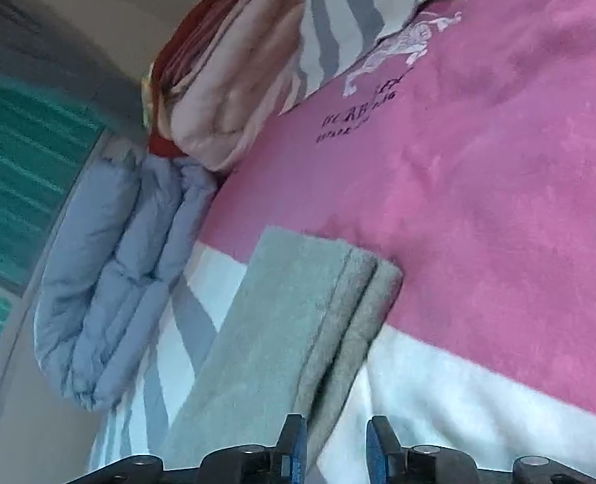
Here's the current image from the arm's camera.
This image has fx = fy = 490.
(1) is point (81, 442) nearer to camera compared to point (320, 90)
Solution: Nope.
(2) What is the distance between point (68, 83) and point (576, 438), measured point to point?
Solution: 1881 millimeters.
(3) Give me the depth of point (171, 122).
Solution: 897 millimeters.
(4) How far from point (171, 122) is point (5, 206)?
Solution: 1226 millimeters.
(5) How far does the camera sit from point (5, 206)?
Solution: 1703 millimeters.
